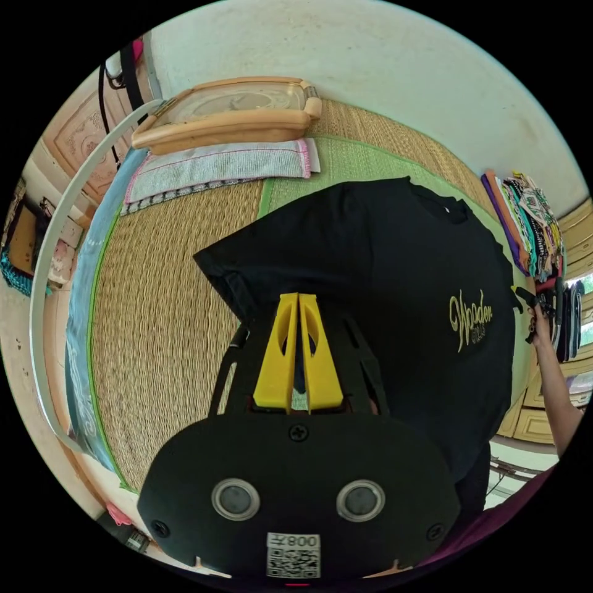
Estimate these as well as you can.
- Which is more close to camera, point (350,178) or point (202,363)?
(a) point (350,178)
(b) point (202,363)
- b
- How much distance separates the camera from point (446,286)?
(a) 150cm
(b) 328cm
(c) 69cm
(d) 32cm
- d
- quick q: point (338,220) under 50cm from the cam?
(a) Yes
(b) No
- a
